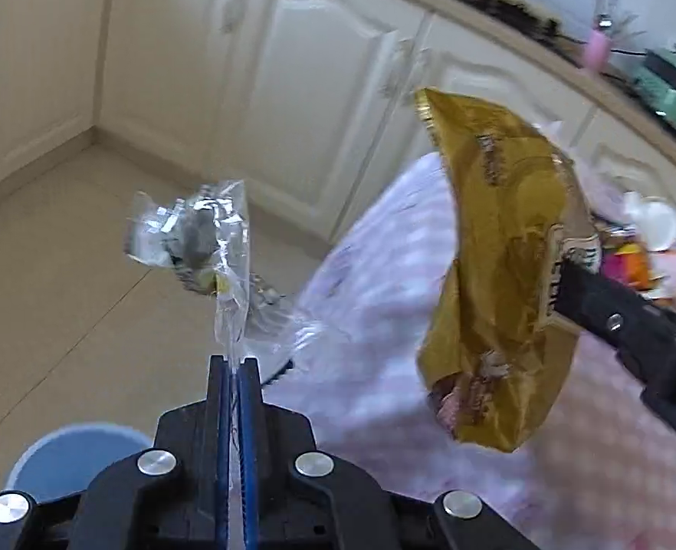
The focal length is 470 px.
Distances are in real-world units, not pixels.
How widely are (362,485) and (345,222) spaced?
118.2 cm

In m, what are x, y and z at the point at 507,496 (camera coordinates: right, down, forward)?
(0.095, 0.115, 0.220)

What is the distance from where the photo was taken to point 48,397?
78.0 cm

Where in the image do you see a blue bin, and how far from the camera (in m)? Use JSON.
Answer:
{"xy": [70, 462], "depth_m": 0.563}

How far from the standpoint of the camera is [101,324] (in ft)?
3.10

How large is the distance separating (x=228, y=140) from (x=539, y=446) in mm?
1148

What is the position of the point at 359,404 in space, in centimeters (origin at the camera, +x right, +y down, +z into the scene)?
(1.7, 8.6, 30.9)

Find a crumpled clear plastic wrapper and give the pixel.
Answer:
[197,245]

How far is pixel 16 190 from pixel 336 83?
2.975ft

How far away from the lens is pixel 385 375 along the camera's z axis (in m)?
0.30

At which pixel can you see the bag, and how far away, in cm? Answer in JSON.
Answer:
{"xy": [498, 259], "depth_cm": 15.7}

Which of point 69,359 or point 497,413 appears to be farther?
point 69,359

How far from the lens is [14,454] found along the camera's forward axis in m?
0.68

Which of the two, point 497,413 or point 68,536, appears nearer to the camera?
point 68,536

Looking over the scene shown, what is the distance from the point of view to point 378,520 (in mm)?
69

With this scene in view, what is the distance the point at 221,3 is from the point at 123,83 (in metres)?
0.41

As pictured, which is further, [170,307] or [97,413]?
[170,307]

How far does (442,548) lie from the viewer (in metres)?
0.07

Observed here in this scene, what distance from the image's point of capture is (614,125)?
876 millimetres

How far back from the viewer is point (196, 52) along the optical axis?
41.93 inches
